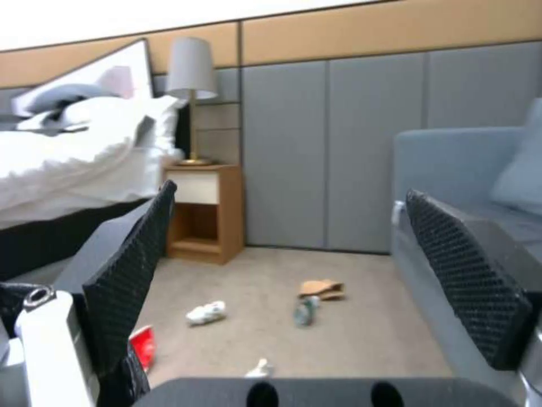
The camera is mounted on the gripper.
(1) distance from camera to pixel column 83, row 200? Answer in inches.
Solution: 43 inches
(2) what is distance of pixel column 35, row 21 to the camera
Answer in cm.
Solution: 210 centimetres
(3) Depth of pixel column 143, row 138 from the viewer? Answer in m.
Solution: 1.62 metres
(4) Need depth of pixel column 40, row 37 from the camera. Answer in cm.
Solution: 210 centimetres
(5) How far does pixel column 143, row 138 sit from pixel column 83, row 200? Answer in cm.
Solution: 59 centimetres
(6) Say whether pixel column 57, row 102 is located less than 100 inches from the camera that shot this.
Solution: yes
